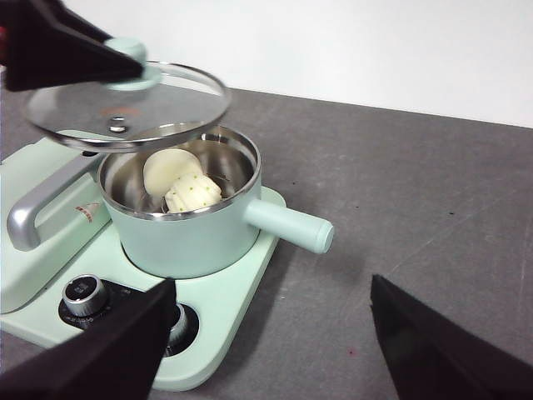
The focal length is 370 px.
Right or left: which way to slide the gripper toward the small steamer near (186, 224)? left
Please estimate how far the small steamer near (186, 224) lies ahead of the gripper tips along its pointing axis. 190 mm
